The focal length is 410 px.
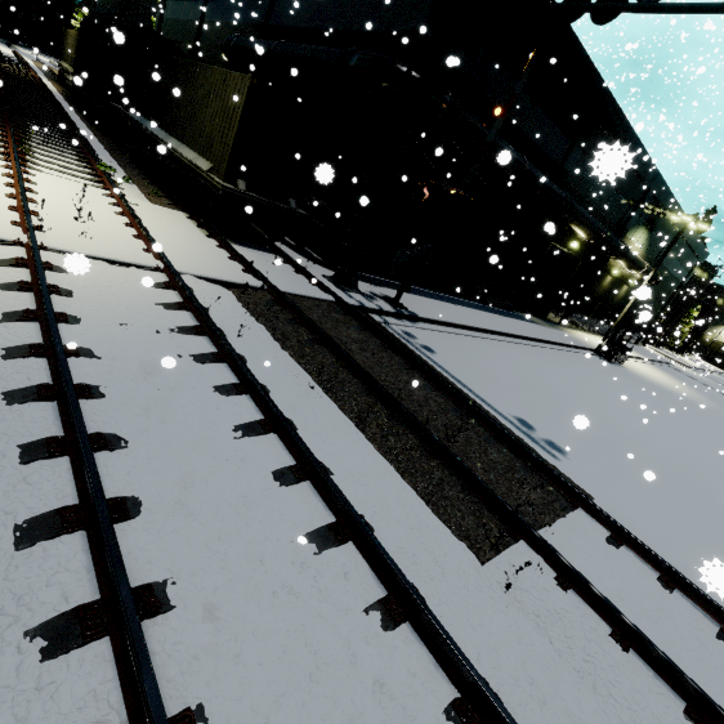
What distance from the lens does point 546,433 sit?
31.7 ft

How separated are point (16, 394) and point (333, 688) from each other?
378cm

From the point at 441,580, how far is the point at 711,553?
6850 mm

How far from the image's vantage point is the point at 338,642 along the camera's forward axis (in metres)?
3.14

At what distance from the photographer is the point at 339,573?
3.68 m

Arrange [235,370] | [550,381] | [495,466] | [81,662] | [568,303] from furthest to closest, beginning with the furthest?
[568,303]
[550,381]
[495,466]
[235,370]
[81,662]

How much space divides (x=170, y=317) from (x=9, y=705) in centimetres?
516

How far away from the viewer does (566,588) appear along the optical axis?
4.83 m

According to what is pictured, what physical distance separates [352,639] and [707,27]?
1113cm

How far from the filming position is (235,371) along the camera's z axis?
18.9 ft

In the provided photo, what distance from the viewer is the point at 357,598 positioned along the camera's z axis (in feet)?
11.6

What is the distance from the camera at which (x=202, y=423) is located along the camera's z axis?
183 inches

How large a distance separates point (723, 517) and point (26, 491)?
1301 centimetres

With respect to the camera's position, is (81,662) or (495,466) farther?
(495,466)

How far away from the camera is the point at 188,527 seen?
341 cm

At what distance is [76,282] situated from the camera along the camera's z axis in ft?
20.2

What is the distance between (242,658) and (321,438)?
2.75 meters

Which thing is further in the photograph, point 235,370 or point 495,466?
point 495,466

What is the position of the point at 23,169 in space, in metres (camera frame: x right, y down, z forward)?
(-7.97, -4.53, 9.54)

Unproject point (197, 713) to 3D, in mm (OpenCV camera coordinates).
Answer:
(-957, 2043, 2386)

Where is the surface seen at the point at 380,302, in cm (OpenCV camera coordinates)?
(58, -190, 1309)

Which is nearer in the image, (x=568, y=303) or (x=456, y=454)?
(x=456, y=454)

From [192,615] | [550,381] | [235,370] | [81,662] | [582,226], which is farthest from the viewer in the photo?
[582,226]
